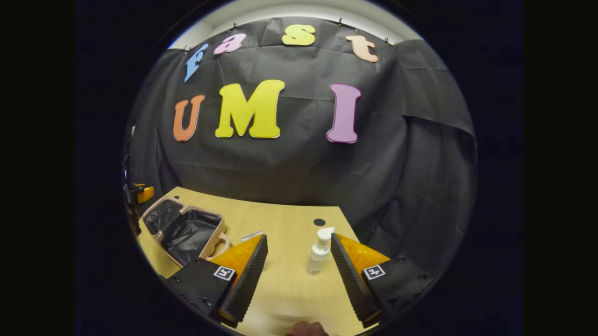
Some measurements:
Prompt: Give me the range from the camera to the surface at (260, 225). (Unit: centimetres)
Response: 62.3

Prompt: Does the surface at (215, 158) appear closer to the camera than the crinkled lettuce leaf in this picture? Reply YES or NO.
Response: Not in the image

Prompt: What depth would a depth sensor at the camera report for the surface at (395, 199) (centimetres)?
Response: 82.0

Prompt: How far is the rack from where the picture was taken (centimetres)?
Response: Rack not found

Prompt: The pump bottle near (319, 250) and the surface at (297, 284): distance (centimetres)?
Response: 16.1

